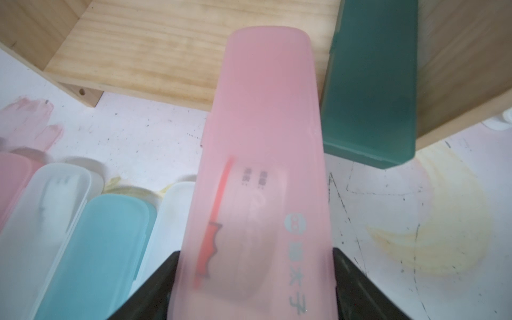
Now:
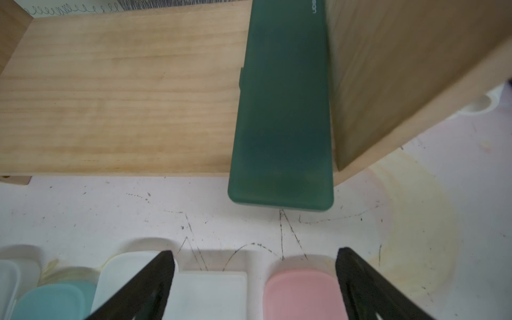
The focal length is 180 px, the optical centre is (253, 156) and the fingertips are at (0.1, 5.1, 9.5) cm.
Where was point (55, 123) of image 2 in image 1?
[147, 50]
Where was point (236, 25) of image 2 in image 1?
out of view
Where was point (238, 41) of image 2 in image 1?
[323, 13]
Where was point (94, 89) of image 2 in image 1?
[184, 28]
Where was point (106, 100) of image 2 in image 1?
[195, 40]
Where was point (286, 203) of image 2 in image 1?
[368, 151]
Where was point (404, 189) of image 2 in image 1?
[447, 182]
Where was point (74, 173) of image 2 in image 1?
[163, 97]
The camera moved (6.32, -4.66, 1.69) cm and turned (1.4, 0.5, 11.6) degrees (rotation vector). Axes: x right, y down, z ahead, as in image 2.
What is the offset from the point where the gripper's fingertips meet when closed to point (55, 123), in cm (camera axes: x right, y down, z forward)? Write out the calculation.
Match in image 1: (147, 50)
Lens distortion: small
Without the rotation = (147, 50) rotated by (-1.4, -0.5, -11.6) degrees = (128, 79)
Parallax in x = 128 − 55 = 73 px
Pixels from centre = 128 − 253 = -125 px
Depth = (focal length × move right − pixels from centre × move ahead) / parallax = (180 × 6.32 − (-125) × 1.69) / 73 = (1137.6 − (-211.25)) / 73 = 1348.85 / 73 = 18.5 cm
Right of the camera ≈ -20.5 cm
Down from the camera ≈ -3.2 cm
Offset = (right, down, depth) − fingertips = (-20.5, -3.2, 18.5) − (0.1, 5.1, 9.5) = (-20.6, -8.3, 9.0) cm
Would the fingertips close on that exact spot? no
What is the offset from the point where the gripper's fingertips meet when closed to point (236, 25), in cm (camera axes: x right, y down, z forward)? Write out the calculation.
Match in image 1: out of view, so can't triangulate
Depth ≈ 20.1 cm
Right of the camera ≈ -1.8 cm
Down from the camera ≈ -13.7 cm
Offset = (right, down, depth) − fingertips = (-1.8, -13.7, 20.1) − (0.1, 5.1, 9.5) = (-1.9, -18.8, 10.6) cm
Would the fingertips close on that exact spot? no
